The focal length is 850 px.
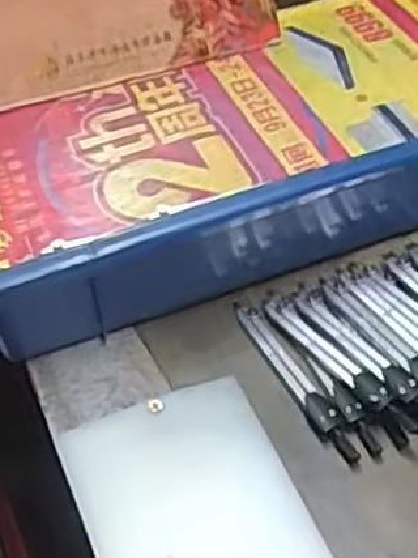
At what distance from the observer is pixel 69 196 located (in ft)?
1.747

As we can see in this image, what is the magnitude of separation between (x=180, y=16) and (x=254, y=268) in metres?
0.218

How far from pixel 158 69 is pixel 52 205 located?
0.146 m

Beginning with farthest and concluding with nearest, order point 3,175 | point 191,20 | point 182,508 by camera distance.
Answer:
1. point 191,20
2. point 3,175
3. point 182,508

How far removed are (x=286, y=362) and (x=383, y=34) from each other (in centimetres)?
31.4

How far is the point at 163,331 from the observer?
1.519ft

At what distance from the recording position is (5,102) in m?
0.588

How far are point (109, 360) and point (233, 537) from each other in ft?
0.405

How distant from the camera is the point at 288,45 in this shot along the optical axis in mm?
630

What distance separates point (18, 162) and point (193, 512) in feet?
0.896

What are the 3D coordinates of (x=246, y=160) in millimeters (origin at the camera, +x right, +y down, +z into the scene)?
(24, -77, 550)

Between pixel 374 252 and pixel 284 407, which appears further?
pixel 374 252

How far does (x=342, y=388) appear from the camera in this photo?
417mm

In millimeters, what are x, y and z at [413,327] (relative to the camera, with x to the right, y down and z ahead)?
(106, 25, 433)

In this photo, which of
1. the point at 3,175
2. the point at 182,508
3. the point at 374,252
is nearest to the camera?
the point at 182,508

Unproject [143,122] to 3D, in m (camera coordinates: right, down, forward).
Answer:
(-0.044, -0.105, 0.574)

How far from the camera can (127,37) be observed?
1.938ft

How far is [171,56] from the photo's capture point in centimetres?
60.7

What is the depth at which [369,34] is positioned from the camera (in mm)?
630

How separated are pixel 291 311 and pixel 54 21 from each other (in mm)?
259

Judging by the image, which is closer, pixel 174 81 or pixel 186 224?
pixel 186 224

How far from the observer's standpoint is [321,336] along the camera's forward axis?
447 millimetres

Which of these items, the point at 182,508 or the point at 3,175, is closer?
the point at 182,508
